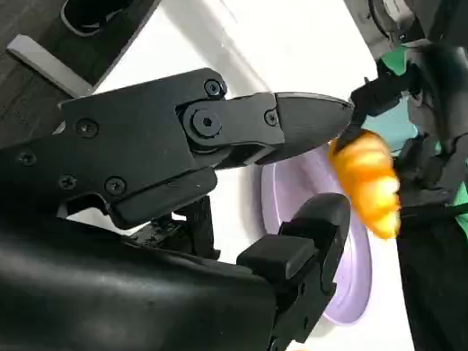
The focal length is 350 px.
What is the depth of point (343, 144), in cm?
26.9
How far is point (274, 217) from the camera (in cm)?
25.3
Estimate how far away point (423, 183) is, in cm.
26.0
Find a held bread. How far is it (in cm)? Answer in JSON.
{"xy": [369, 183], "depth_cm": 26.0}
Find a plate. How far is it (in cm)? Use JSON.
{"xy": [349, 282], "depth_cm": 35.5}
